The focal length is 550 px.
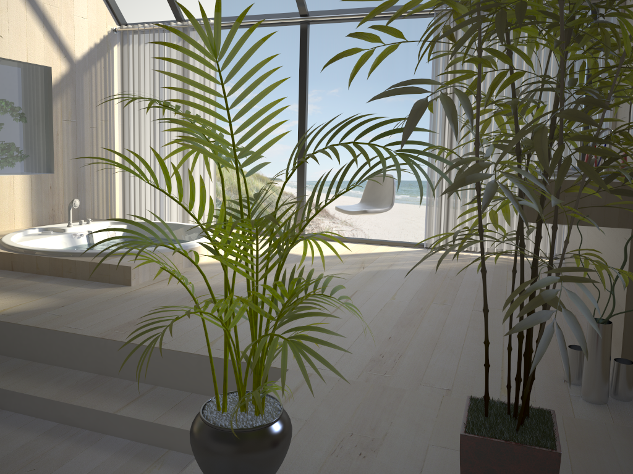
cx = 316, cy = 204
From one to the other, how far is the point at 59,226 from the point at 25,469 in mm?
3102

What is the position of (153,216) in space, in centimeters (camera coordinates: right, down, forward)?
(-172, 13, 578)

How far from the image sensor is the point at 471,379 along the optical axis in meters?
2.11

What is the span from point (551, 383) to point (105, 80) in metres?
5.08

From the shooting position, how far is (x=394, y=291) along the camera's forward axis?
3.41 m

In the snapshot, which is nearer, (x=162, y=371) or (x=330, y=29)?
(x=162, y=371)

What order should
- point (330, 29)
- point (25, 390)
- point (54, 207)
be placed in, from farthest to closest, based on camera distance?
point (330, 29)
point (54, 207)
point (25, 390)

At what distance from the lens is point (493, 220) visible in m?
1.40

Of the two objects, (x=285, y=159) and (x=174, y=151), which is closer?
(x=174, y=151)

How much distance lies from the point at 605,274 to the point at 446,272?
4.90 ft

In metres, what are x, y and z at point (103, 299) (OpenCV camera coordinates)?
(-1.20, 0.54, 3.09)

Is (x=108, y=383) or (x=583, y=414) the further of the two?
(x=108, y=383)

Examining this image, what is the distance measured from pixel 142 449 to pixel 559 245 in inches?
143

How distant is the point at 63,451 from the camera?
2020mm

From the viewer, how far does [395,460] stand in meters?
1.55

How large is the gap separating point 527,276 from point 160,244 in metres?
3.33

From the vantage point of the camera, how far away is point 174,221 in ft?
18.7

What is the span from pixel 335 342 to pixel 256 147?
42.3 ft

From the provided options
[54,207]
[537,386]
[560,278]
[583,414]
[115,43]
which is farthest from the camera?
[115,43]

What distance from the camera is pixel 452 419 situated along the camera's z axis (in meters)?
1.79

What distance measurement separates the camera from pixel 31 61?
15.6 ft

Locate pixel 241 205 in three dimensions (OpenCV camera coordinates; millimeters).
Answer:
(-177, 2, 1292)

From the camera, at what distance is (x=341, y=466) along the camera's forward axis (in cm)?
151
